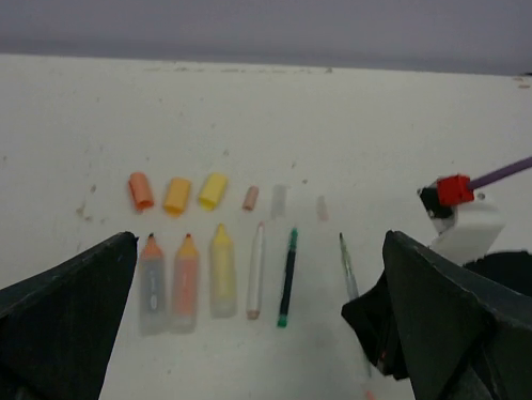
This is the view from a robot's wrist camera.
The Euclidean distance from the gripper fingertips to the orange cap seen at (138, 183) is 357 mm.
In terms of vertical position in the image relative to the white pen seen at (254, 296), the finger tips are further up.
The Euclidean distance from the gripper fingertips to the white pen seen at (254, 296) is 319 mm.
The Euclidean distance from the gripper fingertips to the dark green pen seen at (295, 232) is 357 mm.
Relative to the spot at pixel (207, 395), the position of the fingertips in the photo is higher.
